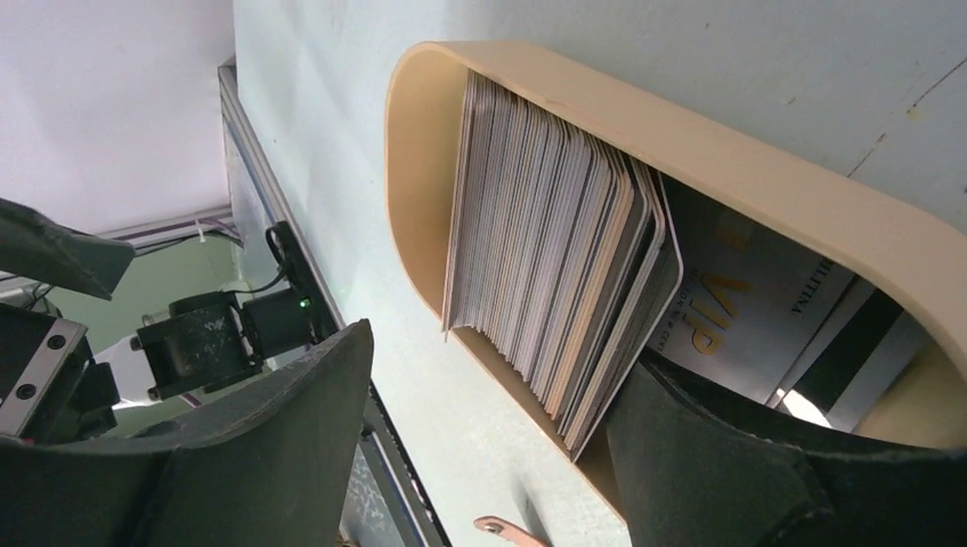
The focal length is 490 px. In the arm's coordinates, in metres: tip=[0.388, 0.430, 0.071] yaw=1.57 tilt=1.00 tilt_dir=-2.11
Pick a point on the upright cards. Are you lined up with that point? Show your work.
Upright cards: pixel (549, 252)
Spot straight below the gripper: (521, 313)
Gap right in the image ≈ 0.010 m
Gap up in the image ≈ 0.024 m
Image right, in the arm's axes = (cos(yaw), sin(yaw)) = (cos(1.57), sin(1.57)) = (0.001, 1.000)
Image up, in the arm's axes = (-sin(yaw), cos(yaw)) = (-1.000, 0.001)
Move = gap right × image right + gap up × image up = 0.010 × (0.001, 1.000) + 0.024 × (-1.000, 0.001) = (-0.024, 0.010) m
Target = tip + move = (0.388, 0.430) + (-0.024, 0.010) = (0.364, 0.440) m
Length of the move = √((-0.024)² + 0.010²) = 0.026 m
Lined up (within 0.02 m)? 0.026 ≥ 0.02, so no
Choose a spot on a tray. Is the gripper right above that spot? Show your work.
Tray: pixel (742, 160)
Spot straight below the gripper: (521, 313)
Gap right in the image ≈ 0.052 m
Gap up in the image ≈ 0.056 m
Image right, in the arm's axes = (cos(yaw), sin(yaw)) = (cos(1.57), sin(1.57)) = (0.001, 1.000)
Image up, in the arm's axes = (-sin(yaw), cos(yaw)) = (-1.000, 0.001)
Move = gap right × image right + gap up × image up = 0.052 × (0.001, 1.000) + 0.056 × (-1.000, 0.001) = (-0.056, 0.052) m
Target = tip + move = (0.388, 0.430) + (-0.056, 0.052) = (0.332, 0.482) m
Length of the move = √((-0.056)² + 0.052²) = 0.076 m
Lined up (within 0.02 m)? 0.076 ≥ 0.02, so no
